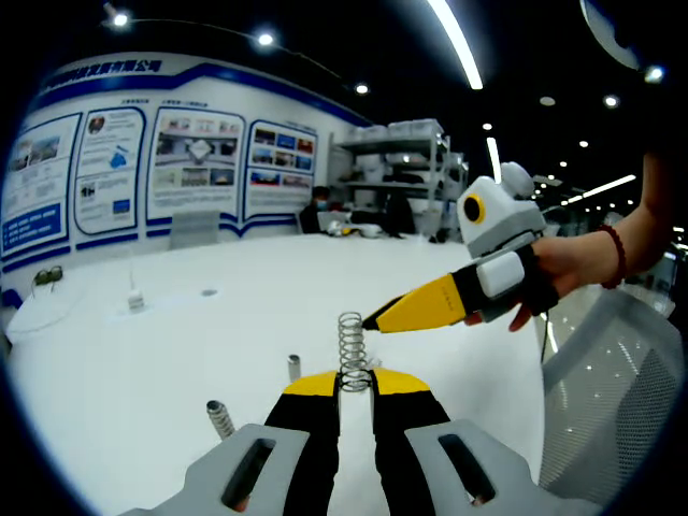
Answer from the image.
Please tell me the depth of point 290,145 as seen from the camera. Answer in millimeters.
2370mm
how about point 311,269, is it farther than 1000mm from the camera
nope
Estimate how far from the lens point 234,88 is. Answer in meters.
1.600m
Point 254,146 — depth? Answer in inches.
79.6in
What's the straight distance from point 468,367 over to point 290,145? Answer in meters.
2.746m
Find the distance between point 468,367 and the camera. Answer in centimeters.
25.5cm
